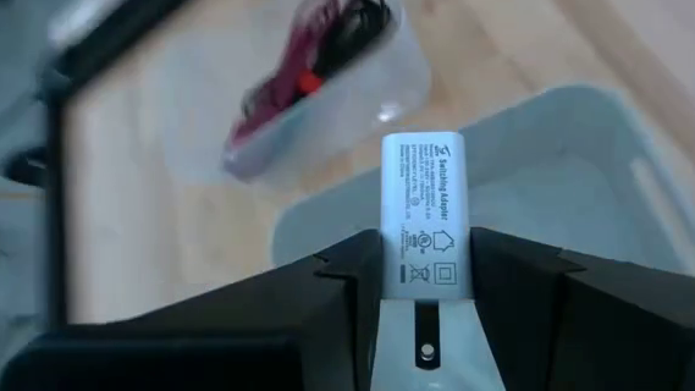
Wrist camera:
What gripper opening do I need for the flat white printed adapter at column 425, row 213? Approximately 2.2cm
